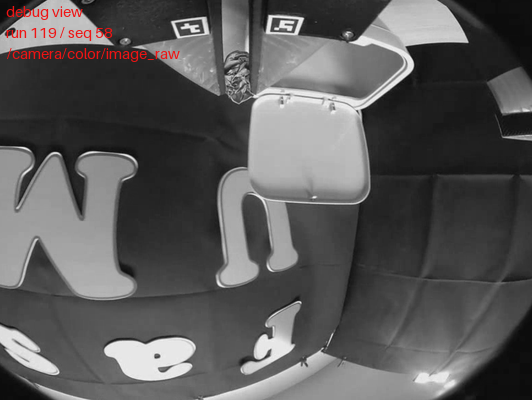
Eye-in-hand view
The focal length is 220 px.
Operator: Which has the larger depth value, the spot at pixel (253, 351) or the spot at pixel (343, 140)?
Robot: the spot at pixel (253, 351)
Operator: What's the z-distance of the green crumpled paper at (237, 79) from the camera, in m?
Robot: 0.123 m
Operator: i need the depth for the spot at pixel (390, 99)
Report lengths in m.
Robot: 0.568 m
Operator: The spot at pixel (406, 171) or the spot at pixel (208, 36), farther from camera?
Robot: the spot at pixel (406, 171)
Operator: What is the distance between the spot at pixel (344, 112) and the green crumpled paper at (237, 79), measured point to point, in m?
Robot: 0.251 m
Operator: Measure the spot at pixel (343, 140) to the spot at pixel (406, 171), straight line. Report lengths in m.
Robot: 0.451 m
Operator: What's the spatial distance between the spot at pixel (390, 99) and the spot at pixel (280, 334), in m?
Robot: 0.993 m
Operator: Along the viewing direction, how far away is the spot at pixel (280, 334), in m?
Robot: 0.655 m
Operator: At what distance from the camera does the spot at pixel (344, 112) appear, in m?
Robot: 0.314 m
